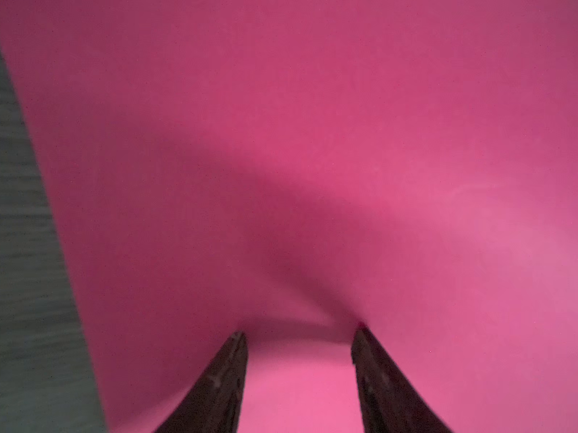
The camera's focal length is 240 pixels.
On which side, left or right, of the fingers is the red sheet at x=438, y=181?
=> right
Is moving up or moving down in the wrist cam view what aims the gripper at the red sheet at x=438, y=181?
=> up
